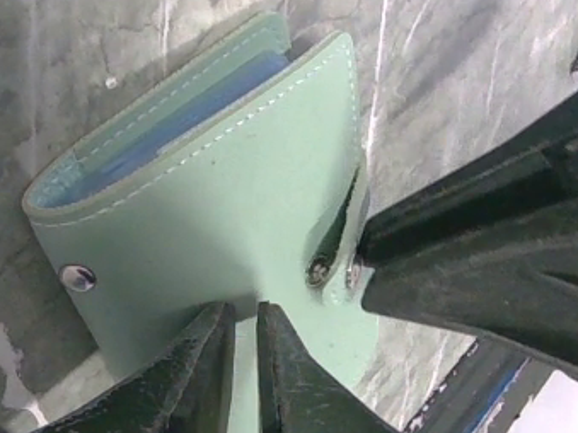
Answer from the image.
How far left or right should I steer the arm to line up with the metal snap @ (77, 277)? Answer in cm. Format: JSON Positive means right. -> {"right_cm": -3.6}
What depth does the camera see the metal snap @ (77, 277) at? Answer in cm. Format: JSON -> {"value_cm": 12.3}
